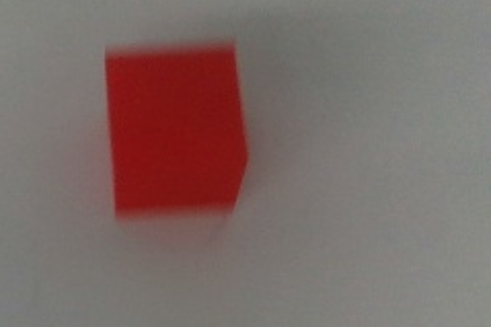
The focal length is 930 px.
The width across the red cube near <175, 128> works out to 4.9 cm.
